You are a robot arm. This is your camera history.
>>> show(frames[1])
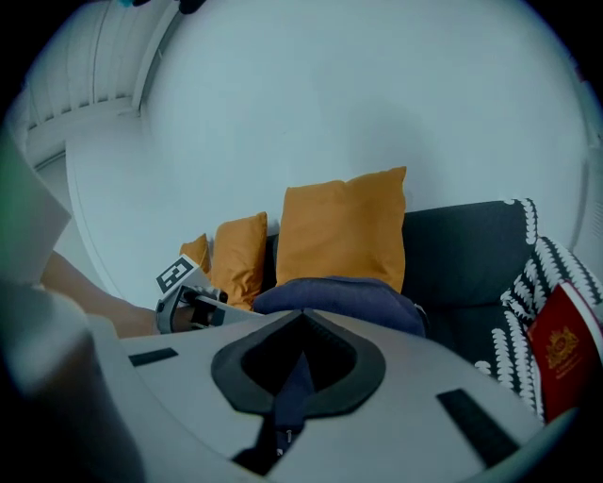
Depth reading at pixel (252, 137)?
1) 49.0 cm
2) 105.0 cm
1
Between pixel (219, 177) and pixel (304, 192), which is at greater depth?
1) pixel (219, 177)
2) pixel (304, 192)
1
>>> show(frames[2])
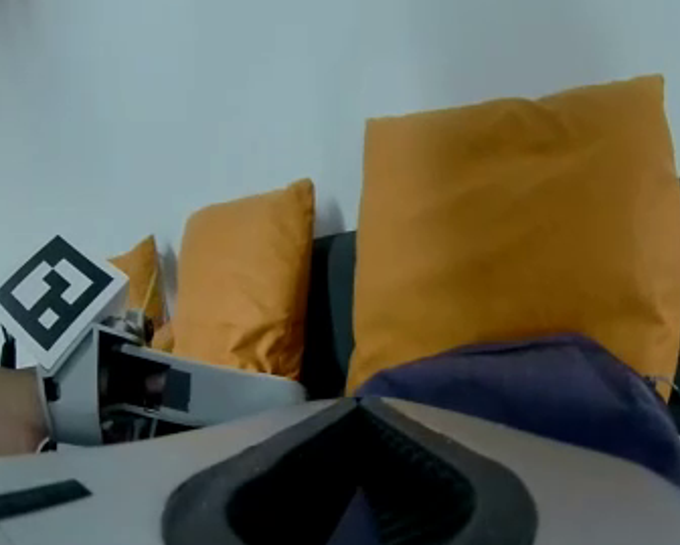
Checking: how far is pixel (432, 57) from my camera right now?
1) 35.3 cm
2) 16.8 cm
1
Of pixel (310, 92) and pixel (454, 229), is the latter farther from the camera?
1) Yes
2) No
2
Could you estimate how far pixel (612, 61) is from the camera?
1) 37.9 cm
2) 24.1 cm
2
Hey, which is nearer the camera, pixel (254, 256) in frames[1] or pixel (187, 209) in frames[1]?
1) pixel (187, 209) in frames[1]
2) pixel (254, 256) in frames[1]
2
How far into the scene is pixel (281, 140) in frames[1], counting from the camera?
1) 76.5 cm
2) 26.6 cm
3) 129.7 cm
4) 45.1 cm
4
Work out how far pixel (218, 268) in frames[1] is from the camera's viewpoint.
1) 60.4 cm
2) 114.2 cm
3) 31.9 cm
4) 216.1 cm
1
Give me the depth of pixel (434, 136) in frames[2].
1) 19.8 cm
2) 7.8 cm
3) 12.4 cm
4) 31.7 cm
4
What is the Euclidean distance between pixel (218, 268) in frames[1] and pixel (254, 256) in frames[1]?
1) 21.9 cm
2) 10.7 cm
1
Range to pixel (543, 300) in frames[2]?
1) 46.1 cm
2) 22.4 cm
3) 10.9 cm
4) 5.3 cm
2
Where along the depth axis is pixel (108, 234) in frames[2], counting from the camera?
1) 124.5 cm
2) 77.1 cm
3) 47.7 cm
1
